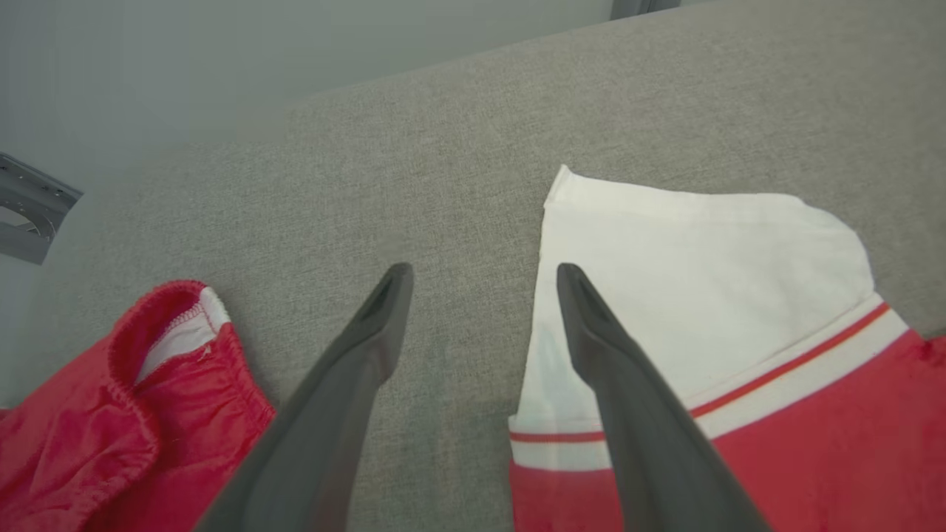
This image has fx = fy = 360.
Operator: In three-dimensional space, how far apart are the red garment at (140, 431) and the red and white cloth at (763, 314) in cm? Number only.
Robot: 27.1
